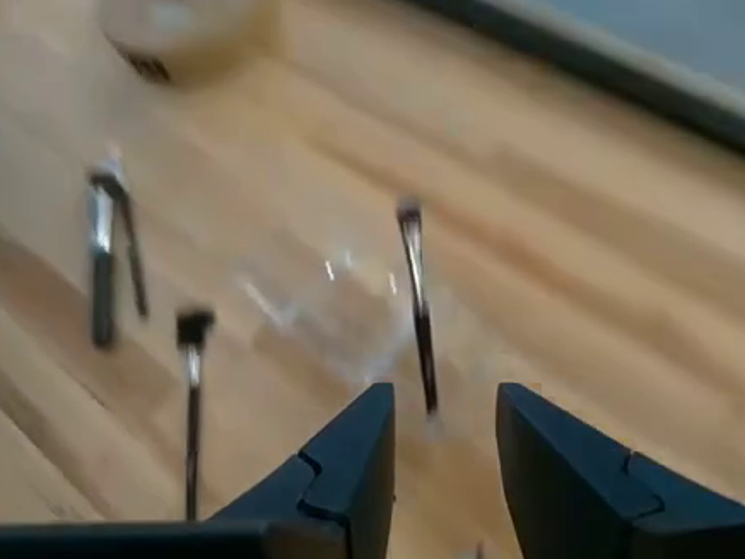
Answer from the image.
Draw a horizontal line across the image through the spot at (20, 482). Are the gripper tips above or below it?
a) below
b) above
b)
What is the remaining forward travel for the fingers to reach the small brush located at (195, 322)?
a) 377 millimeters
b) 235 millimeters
b)
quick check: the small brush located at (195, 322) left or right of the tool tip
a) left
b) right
a)
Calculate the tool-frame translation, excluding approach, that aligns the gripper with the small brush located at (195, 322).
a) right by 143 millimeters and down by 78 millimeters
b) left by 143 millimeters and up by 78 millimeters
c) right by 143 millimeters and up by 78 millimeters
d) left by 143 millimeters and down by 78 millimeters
d)
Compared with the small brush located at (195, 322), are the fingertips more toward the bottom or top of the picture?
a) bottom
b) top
a)
